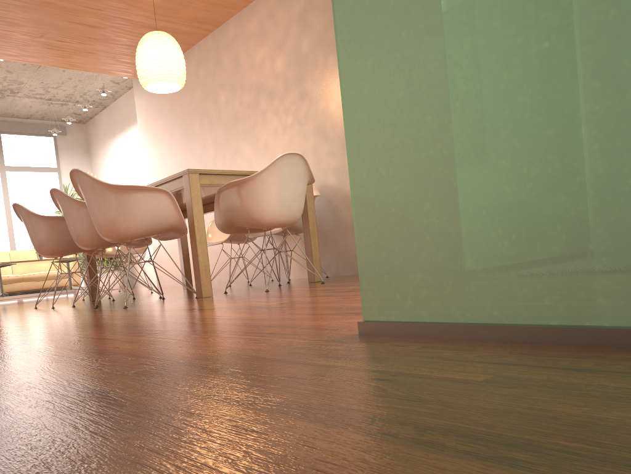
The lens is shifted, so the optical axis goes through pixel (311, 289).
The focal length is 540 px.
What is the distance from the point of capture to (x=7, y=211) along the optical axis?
33.2 feet

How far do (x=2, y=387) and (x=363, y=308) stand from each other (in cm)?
70

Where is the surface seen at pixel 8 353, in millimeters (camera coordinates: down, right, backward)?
(174, -824, -1480)

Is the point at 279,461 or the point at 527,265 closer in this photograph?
the point at 279,461

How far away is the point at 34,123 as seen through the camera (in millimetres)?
10483

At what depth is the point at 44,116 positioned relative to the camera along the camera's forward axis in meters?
10.4

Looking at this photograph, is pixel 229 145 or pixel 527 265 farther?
pixel 229 145

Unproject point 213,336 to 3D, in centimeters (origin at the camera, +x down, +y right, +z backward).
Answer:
(12, -25, -139)

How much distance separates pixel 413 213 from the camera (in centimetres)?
104

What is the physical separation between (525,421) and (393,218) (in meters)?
0.63

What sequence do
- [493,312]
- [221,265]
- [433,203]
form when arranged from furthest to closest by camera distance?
1. [221,265]
2. [433,203]
3. [493,312]

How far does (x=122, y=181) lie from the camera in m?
10.1

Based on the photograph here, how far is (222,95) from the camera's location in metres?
6.04

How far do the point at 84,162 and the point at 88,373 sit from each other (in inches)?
442

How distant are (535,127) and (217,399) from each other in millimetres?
626

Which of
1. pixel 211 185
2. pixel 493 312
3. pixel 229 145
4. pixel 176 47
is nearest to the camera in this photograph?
pixel 493 312

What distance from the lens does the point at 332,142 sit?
4.84 m

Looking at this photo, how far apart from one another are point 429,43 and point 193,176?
8.65ft

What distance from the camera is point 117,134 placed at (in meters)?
9.98

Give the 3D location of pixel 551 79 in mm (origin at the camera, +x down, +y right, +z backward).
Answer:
(-314, 359, -815)

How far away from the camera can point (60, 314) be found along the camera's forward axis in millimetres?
3261

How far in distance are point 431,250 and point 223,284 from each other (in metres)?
5.24
